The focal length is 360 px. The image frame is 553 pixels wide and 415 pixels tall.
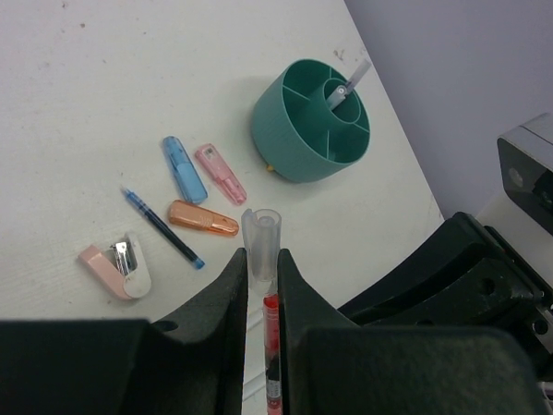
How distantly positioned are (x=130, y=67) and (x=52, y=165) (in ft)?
0.509

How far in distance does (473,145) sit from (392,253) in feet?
0.920

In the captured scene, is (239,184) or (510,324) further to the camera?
(239,184)

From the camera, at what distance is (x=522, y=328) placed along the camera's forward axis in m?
0.154

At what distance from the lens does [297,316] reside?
8.0 cm

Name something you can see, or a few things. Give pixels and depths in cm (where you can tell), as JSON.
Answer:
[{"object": "blue highlighter", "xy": [183, 168], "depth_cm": 41.7}, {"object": "pink highlighter", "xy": [222, 174], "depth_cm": 44.5}, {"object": "thin blue pen", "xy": [162, 227], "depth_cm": 38.8}, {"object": "orange highlighter", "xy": [202, 218], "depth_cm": 41.2}, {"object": "clear pen cap", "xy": [260, 233]}]

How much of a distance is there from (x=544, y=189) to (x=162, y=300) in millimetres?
338

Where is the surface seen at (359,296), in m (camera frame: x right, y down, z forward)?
(0.044, 0.047, 0.190)

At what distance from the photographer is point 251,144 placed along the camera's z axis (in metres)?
0.499

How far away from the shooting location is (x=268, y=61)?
567 mm

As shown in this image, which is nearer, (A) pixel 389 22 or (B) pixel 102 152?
(B) pixel 102 152

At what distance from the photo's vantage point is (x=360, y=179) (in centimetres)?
60.7

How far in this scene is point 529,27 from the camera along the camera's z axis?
57.4 cm

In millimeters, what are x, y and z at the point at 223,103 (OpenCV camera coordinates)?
(-72, -140, 493)

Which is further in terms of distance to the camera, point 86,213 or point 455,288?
point 86,213

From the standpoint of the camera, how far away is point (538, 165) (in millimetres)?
143

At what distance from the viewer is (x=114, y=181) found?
381 mm

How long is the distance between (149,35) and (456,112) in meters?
0.559
